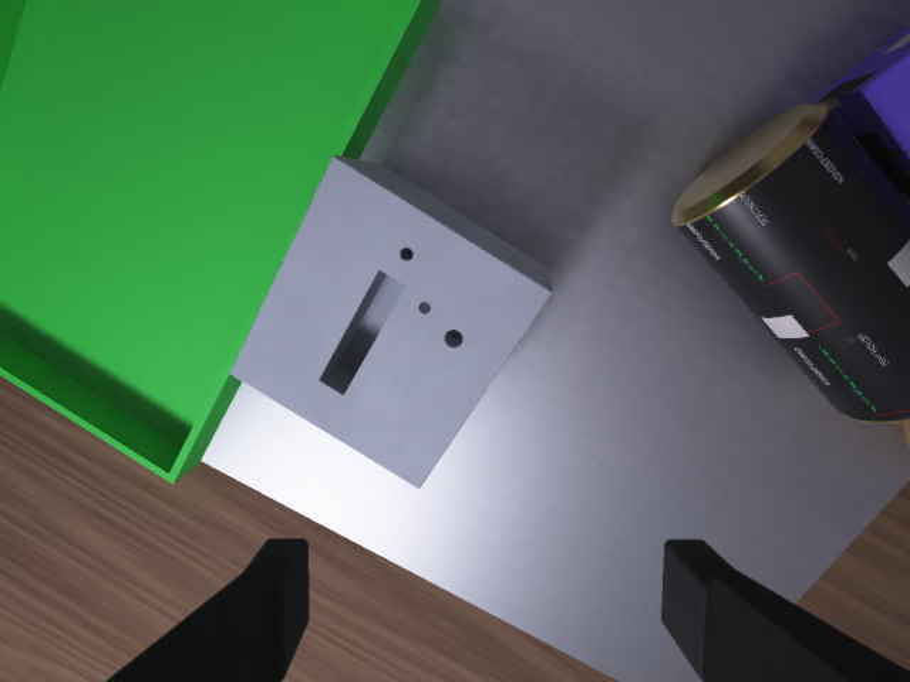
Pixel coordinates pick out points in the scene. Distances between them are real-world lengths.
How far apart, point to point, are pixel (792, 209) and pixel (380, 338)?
~16.1 centimetres
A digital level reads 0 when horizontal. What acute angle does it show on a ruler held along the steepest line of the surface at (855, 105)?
~90 deg
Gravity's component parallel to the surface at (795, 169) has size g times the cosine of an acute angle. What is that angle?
~86 deg
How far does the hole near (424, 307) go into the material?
~0.3 centimetres
